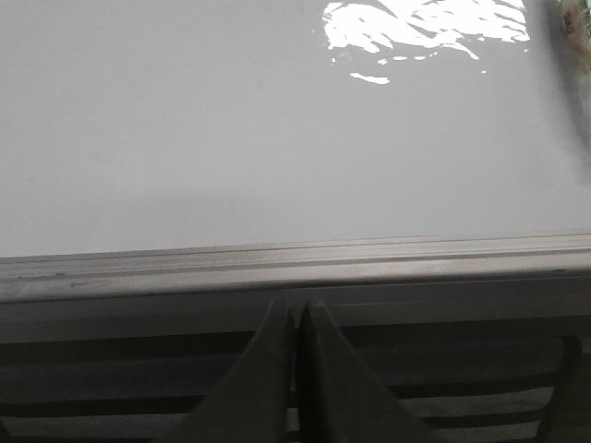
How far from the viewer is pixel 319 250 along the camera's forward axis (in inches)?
8.32

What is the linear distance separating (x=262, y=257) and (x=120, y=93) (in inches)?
4.08

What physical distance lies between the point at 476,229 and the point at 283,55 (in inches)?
4.82

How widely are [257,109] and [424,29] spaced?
0.09 m

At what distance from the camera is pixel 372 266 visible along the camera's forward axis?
0.21 m

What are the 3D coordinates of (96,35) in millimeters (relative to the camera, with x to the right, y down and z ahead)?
(-96, -81, 222)

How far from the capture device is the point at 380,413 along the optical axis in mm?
69

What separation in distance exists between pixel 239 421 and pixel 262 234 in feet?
0.49

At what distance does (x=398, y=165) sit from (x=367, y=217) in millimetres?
28

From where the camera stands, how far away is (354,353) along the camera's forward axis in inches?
3.45

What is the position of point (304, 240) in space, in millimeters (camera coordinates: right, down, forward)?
(4, 18, 213)

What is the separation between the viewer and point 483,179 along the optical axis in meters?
0.21

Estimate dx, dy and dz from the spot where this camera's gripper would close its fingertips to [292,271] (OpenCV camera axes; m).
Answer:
(-0.001, -0.001, 0.092)

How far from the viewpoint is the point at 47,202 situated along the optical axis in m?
0.21

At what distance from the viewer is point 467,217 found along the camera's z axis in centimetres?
21.2

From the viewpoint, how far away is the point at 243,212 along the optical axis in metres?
0.21

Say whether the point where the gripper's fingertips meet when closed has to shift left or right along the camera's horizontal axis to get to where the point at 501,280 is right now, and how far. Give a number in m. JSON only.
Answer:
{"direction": "right", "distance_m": 0.092}

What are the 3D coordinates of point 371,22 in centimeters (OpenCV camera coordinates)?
(3.7, -8.7, 22.1)

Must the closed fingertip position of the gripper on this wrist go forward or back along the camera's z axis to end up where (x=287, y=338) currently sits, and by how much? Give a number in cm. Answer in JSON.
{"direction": "back", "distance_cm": 2.4}

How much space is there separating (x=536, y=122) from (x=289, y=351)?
0.602 feet

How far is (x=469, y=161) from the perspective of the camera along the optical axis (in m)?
0.21

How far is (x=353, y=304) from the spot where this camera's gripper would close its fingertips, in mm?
94
